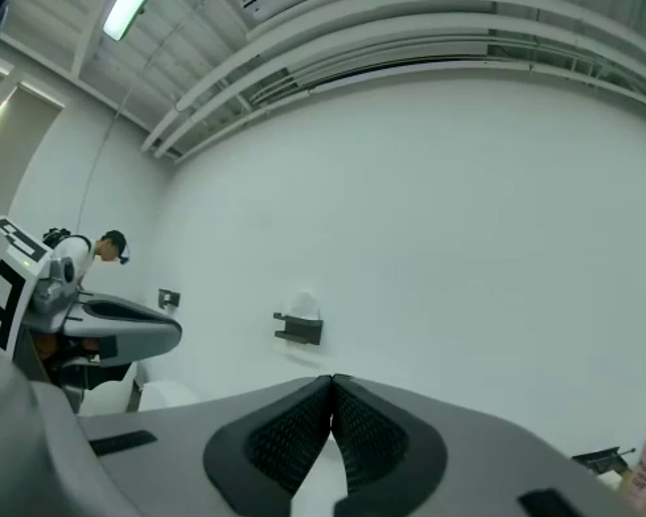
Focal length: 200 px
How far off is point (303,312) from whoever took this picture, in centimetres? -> Estimated at 69.9 cm.
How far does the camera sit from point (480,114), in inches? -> It's about 26.3 in away.
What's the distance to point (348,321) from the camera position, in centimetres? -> Close to 67.0 cm.
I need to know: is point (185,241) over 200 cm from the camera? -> no
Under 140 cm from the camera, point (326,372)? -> yes
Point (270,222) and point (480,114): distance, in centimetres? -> It's about 115.2 cm.
